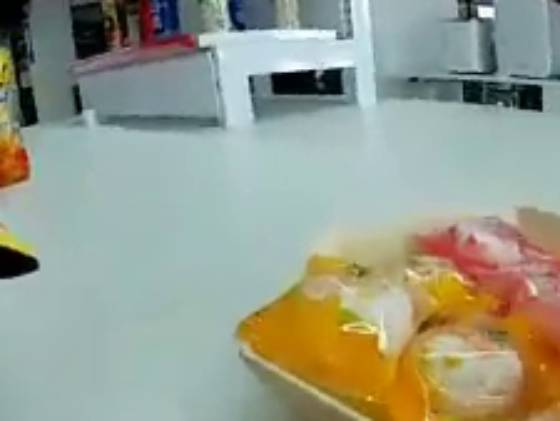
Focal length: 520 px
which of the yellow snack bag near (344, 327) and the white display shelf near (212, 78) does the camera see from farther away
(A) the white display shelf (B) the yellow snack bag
A
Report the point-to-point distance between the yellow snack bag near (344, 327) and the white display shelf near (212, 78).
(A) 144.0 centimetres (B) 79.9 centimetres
B
